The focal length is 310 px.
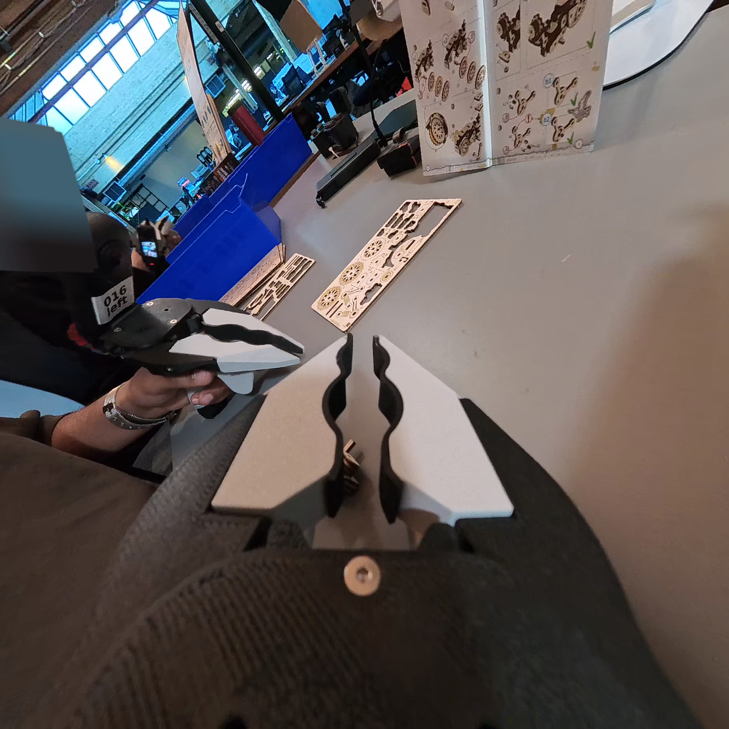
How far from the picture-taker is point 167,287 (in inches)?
21.83

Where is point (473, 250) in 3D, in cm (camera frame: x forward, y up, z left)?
(24.0, 9.0, -8.6)

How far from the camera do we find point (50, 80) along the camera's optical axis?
4.32 m

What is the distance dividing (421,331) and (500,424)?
0.09 metres

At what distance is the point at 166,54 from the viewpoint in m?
4.84

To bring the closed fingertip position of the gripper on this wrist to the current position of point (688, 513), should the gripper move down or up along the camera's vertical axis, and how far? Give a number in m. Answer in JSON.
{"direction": "down", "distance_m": 0.064}

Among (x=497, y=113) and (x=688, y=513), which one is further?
(x=497, y=113)

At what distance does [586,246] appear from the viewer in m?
0.18

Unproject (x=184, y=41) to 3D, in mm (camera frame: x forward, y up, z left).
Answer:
(1017, 1074, 598)

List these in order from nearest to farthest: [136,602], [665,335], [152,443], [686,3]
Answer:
[136,602] → [665,335] → [686,3] → [152,443]

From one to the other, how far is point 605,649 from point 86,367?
1070 millimetres

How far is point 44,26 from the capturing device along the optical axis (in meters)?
3.98

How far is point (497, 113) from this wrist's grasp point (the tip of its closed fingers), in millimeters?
256

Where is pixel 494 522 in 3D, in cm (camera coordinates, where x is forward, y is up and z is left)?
(6.2, -3.2, -2.6)

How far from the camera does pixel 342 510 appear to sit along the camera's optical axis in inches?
7.13

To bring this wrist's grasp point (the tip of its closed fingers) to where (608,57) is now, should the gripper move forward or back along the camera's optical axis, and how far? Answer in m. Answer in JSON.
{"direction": "forward", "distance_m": 0.115}

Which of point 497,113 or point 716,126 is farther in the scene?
point 497,113

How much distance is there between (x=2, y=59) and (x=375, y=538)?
280.14 inches

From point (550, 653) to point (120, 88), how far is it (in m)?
7.58

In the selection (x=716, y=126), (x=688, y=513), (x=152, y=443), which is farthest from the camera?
(x=152, y=443)

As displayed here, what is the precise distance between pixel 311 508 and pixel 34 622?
11.13 inches

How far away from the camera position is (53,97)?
4.65m

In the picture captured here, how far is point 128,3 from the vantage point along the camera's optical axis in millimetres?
4367

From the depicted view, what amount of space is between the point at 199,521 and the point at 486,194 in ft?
1.02

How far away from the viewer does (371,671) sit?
0.133 feet

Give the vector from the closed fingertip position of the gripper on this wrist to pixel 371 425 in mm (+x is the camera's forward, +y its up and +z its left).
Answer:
(51, -55, -5)

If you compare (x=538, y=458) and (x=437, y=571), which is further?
(x=538, y=458)
